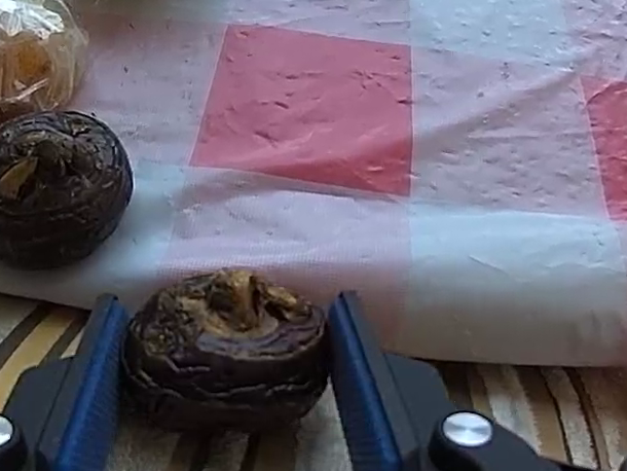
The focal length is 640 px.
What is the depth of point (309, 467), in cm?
10.9
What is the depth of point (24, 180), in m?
0.135
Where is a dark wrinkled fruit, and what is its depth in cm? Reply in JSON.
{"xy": [226, 350], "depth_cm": 10.8}
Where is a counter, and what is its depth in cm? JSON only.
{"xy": [440, 98], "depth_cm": 17.4}
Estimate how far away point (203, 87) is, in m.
0.179
